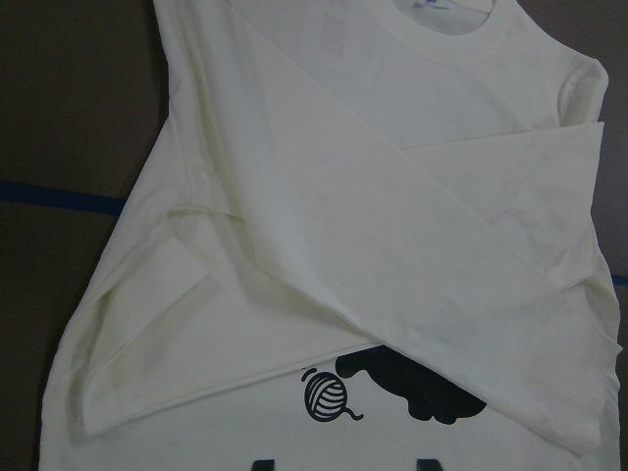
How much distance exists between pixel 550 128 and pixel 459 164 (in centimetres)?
14.1

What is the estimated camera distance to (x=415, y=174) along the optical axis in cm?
36.0

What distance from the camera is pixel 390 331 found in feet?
1.07

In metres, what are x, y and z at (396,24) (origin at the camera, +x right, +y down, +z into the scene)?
(0.067, -0.175, 0.372)

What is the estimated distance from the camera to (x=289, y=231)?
0.980 feet

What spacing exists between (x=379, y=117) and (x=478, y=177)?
4.29 inches

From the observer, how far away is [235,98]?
297 millimetres

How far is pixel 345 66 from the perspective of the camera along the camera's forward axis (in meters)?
0.34

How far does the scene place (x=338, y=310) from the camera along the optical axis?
30.4 centimetres

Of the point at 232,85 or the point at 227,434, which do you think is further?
the point at 232,85

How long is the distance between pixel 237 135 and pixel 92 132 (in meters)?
0.09

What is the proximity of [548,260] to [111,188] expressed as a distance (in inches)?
14.57

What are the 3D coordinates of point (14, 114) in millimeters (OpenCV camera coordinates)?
(-157, -65, 237)

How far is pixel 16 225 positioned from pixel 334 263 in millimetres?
186

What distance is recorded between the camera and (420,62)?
379 millimetres

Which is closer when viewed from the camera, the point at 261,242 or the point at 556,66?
the point at 261,242

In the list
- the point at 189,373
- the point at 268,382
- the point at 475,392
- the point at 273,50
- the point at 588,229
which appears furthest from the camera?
the point at 588,229

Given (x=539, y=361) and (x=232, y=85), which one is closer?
(x=232, y=85)

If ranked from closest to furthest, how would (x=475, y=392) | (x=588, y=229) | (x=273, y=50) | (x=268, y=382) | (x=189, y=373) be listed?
(x=189, y=373) → (x=268, y=382) → (x=273, y=50) → (x=475, y=392) → (x=588, y=229)

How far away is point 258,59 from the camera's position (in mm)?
309

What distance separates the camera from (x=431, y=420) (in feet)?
1.10

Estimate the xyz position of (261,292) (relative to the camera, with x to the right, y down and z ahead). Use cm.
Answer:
(-3.4, 3.5, 28.9)

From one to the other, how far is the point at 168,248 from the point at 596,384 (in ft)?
1.32
